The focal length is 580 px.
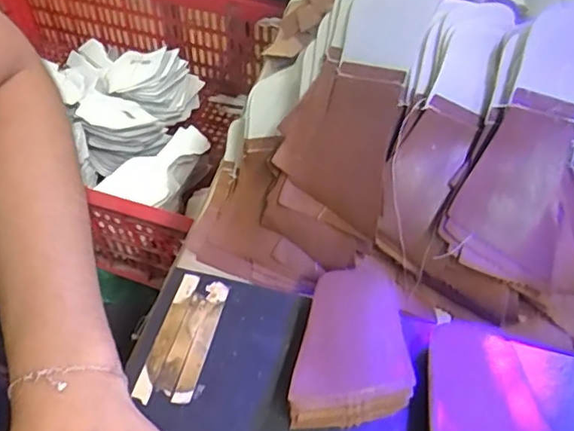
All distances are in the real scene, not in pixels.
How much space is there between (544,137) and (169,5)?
742mm

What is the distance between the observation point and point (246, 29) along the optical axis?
901 millimetres

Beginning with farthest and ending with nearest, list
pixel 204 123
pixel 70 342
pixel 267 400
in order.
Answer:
1. pixel 204 123
2. pixel 267 400
3. pixel 70 342

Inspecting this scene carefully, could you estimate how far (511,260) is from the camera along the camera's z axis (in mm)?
341

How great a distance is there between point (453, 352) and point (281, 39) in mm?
329

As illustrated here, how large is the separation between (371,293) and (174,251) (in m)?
0.423

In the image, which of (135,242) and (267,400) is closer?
(267,400)

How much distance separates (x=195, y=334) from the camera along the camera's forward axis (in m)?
0.335

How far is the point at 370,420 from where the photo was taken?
0.307 metres

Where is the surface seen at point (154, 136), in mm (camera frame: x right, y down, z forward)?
(-193, -115, 843)

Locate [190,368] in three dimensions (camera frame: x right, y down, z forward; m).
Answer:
(-0.054, 0.086, 0.323)

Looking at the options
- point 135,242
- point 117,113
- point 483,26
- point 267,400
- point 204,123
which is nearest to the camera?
point 267,400

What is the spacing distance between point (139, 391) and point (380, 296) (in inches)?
5.66

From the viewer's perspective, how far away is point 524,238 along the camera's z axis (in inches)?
13.41

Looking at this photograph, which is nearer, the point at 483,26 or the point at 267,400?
the point at 267,400

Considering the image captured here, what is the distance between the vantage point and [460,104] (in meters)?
0.351

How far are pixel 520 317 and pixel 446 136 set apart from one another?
0.117 meters

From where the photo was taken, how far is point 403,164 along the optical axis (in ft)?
1.162

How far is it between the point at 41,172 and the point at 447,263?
242 millimetres

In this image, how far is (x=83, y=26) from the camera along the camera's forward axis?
3.320ft

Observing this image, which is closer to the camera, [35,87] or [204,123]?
[35,87]

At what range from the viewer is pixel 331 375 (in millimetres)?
302

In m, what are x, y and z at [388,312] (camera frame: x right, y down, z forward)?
(0.056, 0.054, 0.327)
